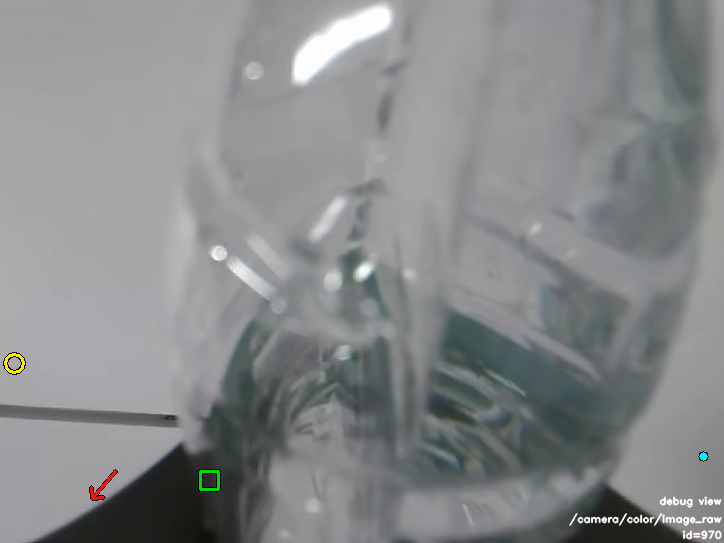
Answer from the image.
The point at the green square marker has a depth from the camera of 0.078m.
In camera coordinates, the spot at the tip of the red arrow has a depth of 0.342m.
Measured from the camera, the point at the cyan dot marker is 0.264m away.
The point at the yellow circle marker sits 0.316m from the camera.
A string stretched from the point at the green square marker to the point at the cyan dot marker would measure 0.268m.
